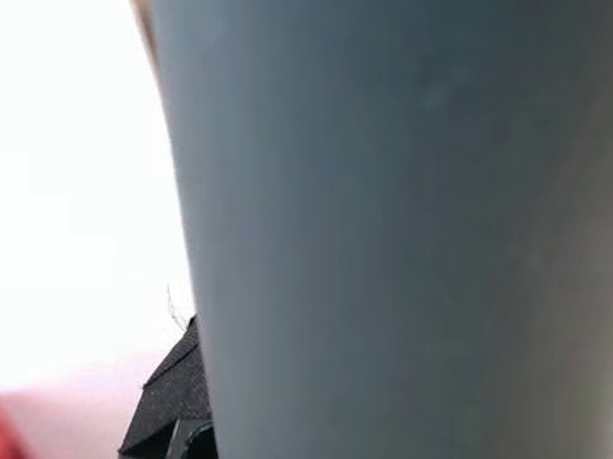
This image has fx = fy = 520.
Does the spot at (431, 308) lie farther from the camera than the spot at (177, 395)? no
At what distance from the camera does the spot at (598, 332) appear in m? roughly 0.047 m
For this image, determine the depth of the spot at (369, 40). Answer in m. roughly 0.037 m
